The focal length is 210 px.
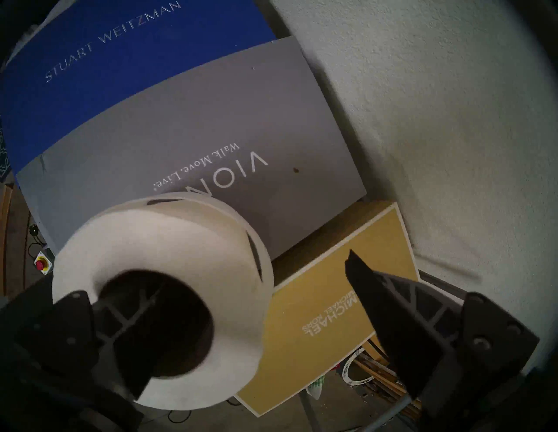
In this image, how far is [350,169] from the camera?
21.5cm

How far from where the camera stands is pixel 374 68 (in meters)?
0.207

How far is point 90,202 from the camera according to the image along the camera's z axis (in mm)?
139

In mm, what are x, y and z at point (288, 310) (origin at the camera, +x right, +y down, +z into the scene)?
(13, 104, 216)

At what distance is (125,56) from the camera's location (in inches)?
6.18

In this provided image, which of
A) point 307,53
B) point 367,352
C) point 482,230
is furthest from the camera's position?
point 367,352

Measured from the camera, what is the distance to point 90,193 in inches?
5.46

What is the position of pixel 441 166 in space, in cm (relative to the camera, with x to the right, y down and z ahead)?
(18.4, -5.0, 21.5)

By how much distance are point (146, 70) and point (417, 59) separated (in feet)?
0.795

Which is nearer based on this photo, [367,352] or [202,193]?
[202,193]

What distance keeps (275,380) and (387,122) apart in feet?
1.089

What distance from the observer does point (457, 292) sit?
251 mm

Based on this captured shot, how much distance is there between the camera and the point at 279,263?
240 mm

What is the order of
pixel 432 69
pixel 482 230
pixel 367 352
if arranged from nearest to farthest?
pixel 432 69 < pixel 482 230 < pixel 367 352

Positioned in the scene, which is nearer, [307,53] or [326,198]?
[326,198]

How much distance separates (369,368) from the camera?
3.898 feet

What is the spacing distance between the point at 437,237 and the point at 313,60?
31.6cm

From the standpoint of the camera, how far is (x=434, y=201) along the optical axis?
0.837 feet

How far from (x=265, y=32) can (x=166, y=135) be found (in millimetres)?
149

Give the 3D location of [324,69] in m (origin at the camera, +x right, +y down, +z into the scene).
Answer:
(0.067, -0.196, 0.275)

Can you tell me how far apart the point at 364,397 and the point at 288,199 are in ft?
6.804

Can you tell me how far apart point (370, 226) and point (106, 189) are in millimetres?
256

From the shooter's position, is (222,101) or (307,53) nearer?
(222,101)
